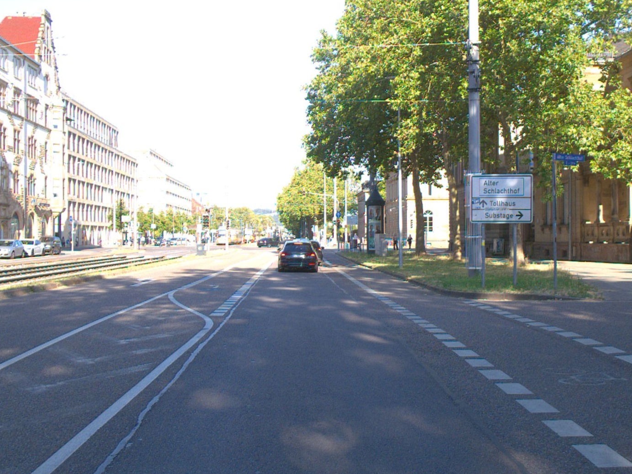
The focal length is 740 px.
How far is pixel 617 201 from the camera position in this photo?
32.8 metres

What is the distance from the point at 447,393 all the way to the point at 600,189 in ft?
99.9

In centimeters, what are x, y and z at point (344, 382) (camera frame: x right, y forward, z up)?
(29, 732, -138)

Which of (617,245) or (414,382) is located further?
(617,245)

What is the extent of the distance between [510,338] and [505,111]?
17.8 meters

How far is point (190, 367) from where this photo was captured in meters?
8.17

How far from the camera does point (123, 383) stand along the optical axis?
7410mm

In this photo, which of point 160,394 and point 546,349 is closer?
point 160,394

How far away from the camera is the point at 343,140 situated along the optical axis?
162ft

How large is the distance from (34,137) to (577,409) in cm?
7678

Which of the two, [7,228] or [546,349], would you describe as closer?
[546,349]

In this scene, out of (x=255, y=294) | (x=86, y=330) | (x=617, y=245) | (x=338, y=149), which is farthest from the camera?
(x=338, y=149)

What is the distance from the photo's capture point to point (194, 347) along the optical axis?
9.55 meters

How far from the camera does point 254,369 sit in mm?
8061

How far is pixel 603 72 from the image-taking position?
30.4 metres

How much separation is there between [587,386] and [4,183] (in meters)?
69.3

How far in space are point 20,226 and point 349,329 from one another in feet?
221

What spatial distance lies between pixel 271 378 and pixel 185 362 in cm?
148

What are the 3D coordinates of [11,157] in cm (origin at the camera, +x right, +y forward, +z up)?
(-2838, 6947, 708)

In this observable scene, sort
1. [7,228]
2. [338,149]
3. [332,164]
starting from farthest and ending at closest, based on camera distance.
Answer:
[7,228], [332,164], [338,149]

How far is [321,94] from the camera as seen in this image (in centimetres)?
4764

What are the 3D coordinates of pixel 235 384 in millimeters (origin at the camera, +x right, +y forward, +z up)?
(-789, 7295, -1380)

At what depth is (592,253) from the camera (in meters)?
35.0
